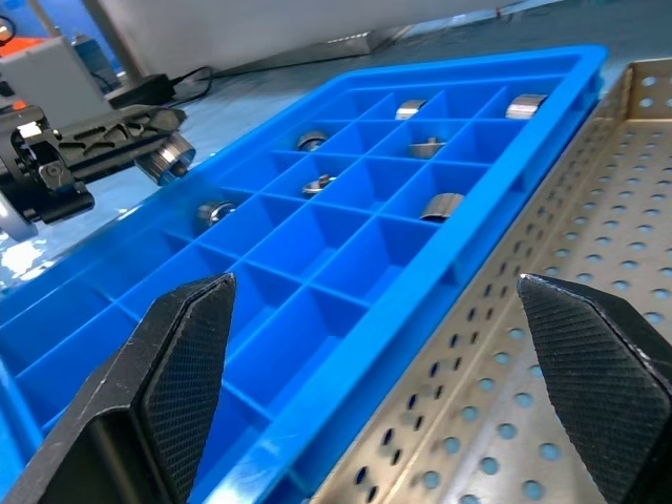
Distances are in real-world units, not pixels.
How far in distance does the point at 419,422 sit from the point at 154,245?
0.676 ft

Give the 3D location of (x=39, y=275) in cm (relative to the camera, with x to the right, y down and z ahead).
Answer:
(-16.7, 1.4, 23.8)

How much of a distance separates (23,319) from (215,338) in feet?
0.682

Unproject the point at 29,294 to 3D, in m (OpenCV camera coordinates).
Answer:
(-0.170, 0.024, 0.234)

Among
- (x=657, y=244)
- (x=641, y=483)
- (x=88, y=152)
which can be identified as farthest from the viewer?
(x=88, y=152)

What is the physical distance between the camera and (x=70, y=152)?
0.760 ft

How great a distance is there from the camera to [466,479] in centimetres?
14.0

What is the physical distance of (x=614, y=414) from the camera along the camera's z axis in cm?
6.8

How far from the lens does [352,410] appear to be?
0.122 m

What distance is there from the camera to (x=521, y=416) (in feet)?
0.497

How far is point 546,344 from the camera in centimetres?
9.0

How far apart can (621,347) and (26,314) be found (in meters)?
0.274

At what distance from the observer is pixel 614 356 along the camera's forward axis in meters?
0.068

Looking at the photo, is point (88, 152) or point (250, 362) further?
point (88, 152)

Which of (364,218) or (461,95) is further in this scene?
(461,95)

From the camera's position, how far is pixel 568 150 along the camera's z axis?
211 mm

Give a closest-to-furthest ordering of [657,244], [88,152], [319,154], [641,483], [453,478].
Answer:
[641,483], [453,478], [657,244], [88,152], [319,154]

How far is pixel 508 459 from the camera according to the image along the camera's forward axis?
0.142 metres

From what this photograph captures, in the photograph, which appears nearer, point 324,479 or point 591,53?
point 324,479

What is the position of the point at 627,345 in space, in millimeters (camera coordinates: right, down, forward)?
(48, 15, 66)

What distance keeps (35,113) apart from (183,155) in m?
0.082

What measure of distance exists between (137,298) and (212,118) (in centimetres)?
46.2

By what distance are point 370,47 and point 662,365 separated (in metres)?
0.678
